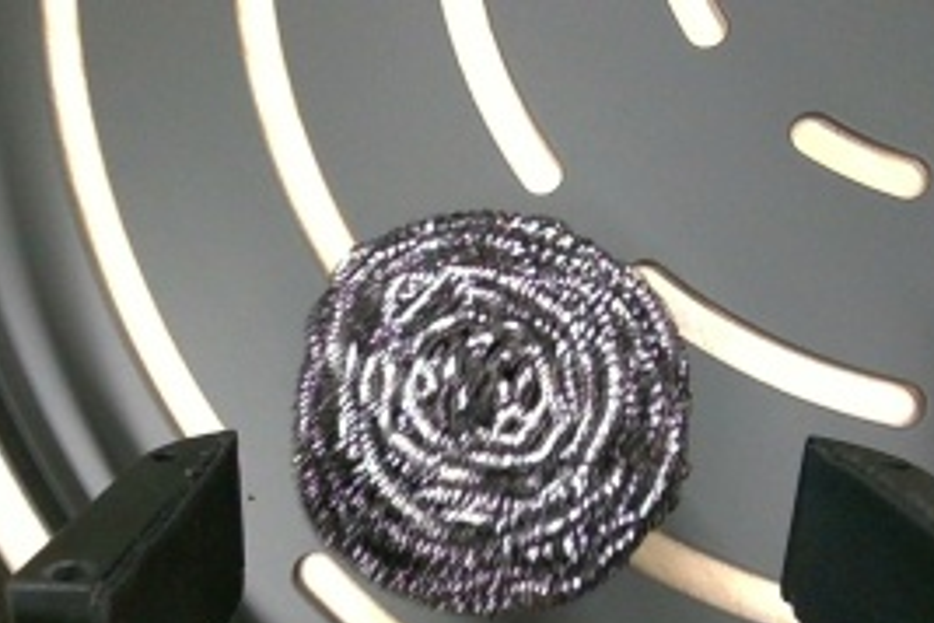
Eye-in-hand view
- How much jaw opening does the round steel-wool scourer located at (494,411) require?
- 54 mm.
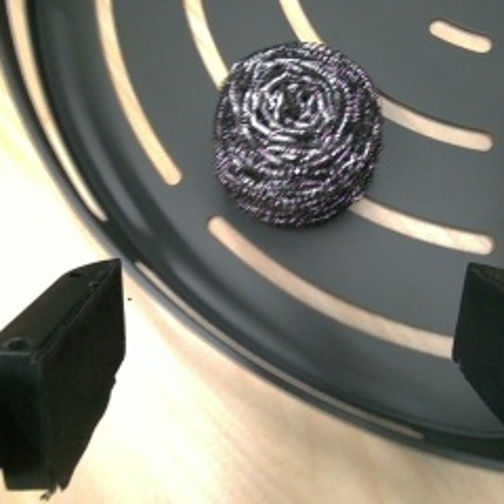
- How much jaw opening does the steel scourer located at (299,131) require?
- 54 mm.
